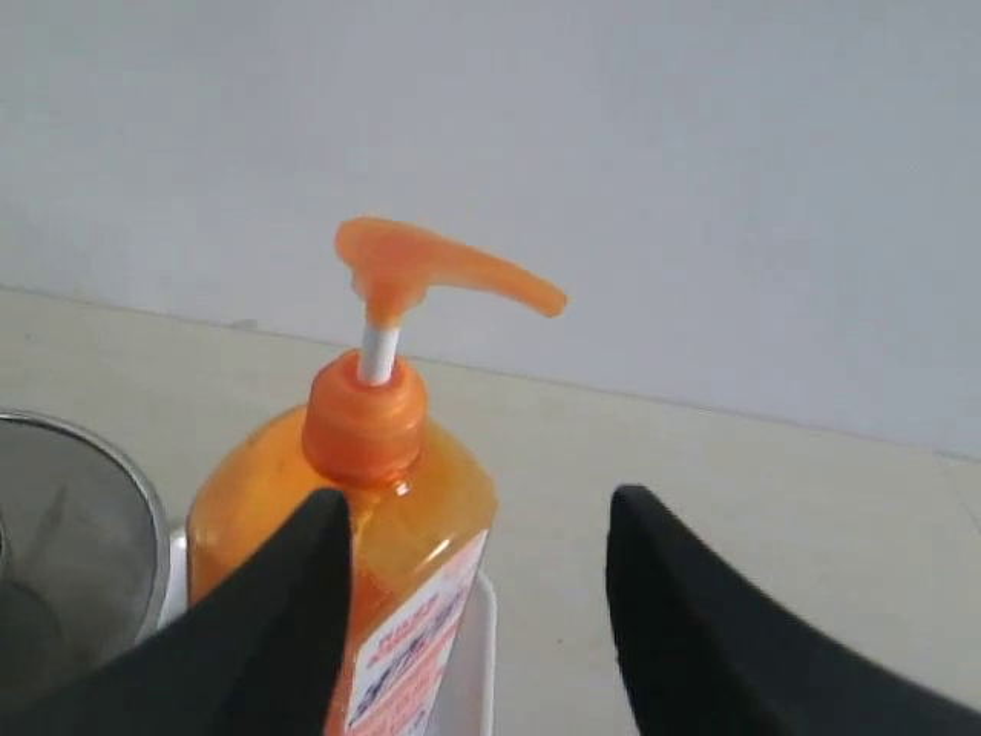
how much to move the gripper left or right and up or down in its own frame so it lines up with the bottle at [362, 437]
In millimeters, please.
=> 34 mm to the left, then 30 mm down
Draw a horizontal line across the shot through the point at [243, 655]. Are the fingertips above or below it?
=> above
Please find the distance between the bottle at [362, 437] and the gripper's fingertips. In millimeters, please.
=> about 102 mm
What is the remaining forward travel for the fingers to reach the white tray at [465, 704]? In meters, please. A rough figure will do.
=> about 0.21 m
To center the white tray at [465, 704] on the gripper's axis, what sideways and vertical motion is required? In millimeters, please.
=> 9 mm to the left, then 252 mm down
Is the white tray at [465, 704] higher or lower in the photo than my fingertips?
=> lower
